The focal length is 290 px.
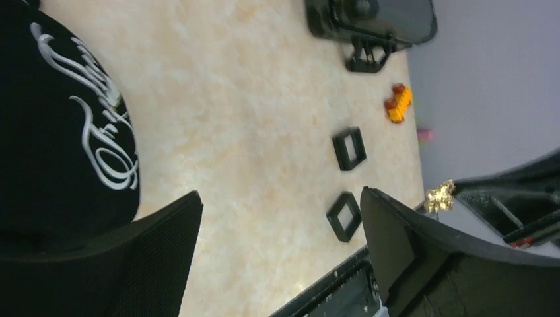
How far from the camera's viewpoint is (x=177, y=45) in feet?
1.143

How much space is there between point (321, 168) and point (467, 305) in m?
0.457

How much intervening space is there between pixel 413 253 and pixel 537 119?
818 mm

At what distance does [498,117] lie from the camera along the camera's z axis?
0.726m

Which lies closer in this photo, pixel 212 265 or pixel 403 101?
pixel 212 265

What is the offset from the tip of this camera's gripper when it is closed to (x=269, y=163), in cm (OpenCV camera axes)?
(-2.3, -1.2, 28.9)

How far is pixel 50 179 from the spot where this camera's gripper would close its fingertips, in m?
0.178

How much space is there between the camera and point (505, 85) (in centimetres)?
70.3

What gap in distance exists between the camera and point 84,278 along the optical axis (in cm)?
6.0

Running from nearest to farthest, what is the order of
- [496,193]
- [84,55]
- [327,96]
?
[84,55] → [496,193] → [327,96]

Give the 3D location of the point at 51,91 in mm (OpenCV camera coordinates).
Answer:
(-180, -52, 218)

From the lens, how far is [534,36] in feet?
2.132

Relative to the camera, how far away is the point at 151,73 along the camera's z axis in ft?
1.069

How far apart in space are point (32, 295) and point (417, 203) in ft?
2.799

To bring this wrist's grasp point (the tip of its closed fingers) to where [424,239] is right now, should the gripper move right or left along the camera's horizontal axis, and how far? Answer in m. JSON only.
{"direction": "right", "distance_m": 0.042}

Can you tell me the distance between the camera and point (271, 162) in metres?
0.441

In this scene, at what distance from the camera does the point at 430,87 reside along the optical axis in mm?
828

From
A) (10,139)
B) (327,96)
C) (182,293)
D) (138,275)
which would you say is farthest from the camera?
(327,96)

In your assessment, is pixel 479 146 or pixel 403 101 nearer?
pixel 403 101

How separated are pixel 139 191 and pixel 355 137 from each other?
16.58 inches

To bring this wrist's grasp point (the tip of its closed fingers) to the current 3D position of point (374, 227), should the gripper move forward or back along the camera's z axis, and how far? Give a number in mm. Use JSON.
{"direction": "back", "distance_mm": 21}

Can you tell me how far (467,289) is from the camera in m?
0.064

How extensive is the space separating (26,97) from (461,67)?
89.0cm

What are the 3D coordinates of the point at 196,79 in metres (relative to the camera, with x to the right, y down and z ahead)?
(-0.112, -0.101, 0.363)

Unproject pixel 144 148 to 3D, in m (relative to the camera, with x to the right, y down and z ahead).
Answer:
(-0.156, -0.011, 0.318)

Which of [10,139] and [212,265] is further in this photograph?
[212,265]

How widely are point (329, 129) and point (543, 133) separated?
0.547 metres
